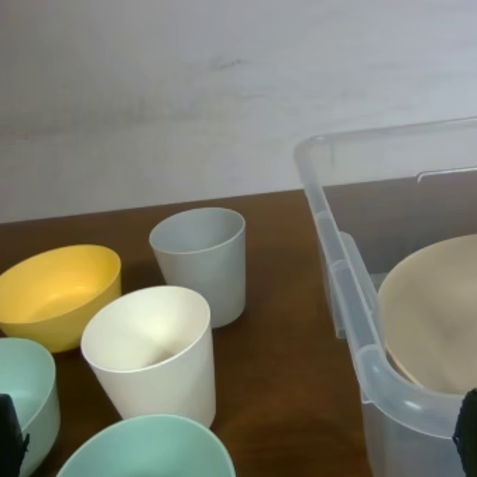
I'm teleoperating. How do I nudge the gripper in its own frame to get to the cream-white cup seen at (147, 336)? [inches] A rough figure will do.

left: 3, down: 4, forward: 7

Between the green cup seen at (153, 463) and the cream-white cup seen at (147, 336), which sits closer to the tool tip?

green cup

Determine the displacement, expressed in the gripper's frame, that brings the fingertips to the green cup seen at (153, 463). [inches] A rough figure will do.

left: 2, down: 4, forward: 3

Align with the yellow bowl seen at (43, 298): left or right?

left

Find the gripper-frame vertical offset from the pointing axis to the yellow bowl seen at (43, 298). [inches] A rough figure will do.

down: 6

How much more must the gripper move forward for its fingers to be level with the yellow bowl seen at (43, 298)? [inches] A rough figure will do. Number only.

12

